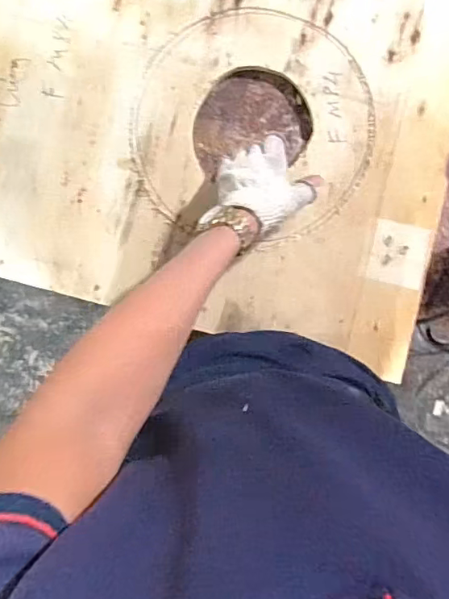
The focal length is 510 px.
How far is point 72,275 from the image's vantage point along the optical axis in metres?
0.650

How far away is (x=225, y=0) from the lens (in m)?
0.607

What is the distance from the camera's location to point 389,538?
254 mm

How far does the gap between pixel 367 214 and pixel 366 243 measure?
0.120 ft

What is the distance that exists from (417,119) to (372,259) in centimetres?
18.0

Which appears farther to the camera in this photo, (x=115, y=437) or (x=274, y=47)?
(x=274, y=47)

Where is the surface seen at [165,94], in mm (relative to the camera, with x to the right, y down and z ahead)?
(-76, -265, 621)

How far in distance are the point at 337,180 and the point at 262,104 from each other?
139 mm

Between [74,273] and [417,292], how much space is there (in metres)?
0.427

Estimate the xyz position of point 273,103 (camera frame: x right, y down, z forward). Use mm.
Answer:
(63, -254, 624)

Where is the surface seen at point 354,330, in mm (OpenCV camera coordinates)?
(158, 35, 626)

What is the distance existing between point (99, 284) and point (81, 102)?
0.776 ft

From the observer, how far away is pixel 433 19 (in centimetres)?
58.8

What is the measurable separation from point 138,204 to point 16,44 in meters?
0.268

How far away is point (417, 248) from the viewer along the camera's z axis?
60.9 centimetres

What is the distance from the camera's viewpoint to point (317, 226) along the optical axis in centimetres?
62.1

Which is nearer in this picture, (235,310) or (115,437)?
(115,437)

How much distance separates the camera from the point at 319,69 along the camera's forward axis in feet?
1.977

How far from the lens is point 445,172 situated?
59.9cm

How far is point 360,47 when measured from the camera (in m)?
0.598

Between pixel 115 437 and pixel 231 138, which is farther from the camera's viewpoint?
pixel 231 138
